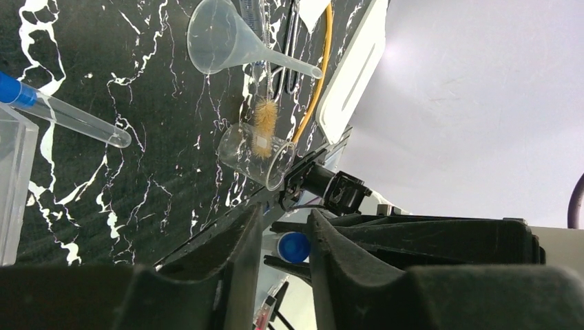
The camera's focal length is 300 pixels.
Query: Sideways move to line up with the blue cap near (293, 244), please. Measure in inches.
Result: 0.2 in right.
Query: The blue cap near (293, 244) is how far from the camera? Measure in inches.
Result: ~5.0 in.
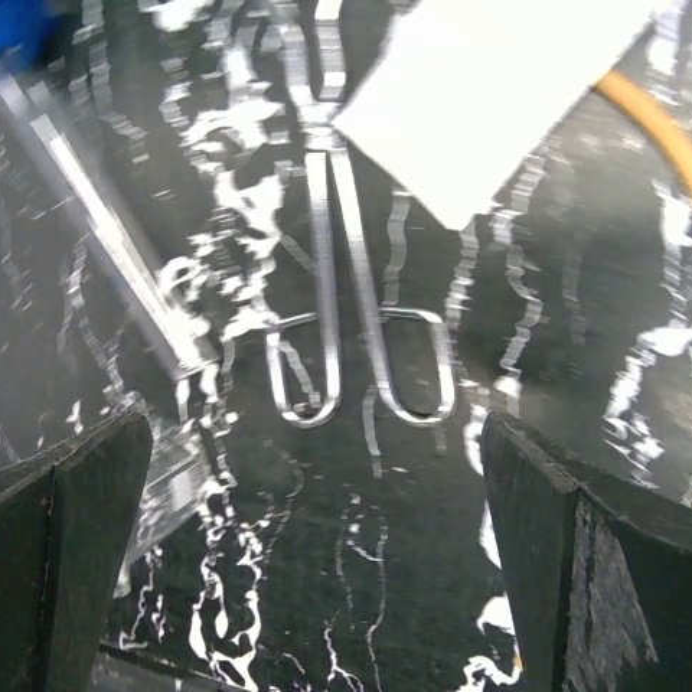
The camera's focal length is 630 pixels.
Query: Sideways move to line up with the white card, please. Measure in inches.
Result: 2.3 in right.
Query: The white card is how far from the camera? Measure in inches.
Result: ~8.2 in.
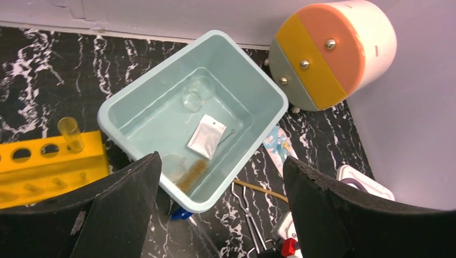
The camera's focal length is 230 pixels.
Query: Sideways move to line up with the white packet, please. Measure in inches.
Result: 1.5 in left.
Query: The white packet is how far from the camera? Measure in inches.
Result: ~20.2 in.
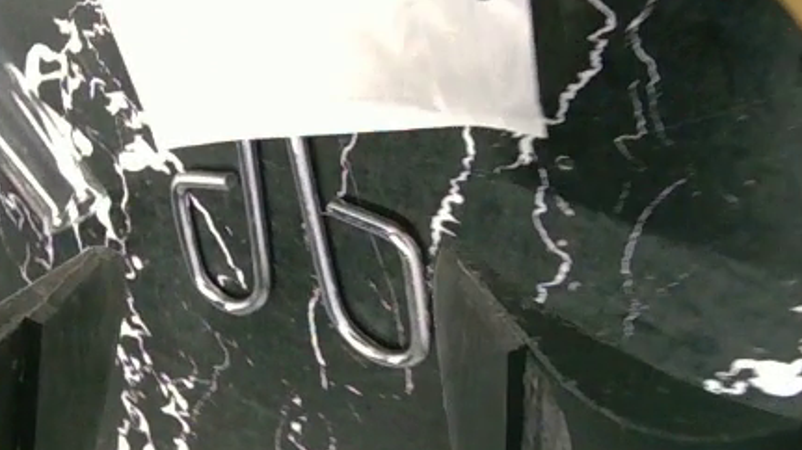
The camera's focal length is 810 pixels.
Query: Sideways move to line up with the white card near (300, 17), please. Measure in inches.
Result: 0.2 in right.
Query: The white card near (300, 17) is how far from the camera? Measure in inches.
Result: ~6.6 in.
